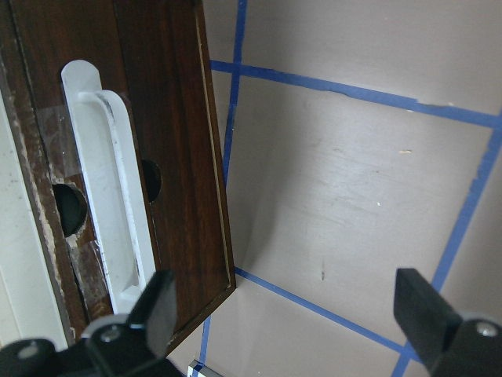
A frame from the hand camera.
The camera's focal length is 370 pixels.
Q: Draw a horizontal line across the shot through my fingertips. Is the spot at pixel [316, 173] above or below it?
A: above
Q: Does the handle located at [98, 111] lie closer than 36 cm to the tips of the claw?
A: yes
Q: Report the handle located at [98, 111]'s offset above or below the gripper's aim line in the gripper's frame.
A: up 7.0 cm
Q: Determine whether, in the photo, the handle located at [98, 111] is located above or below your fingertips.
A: above
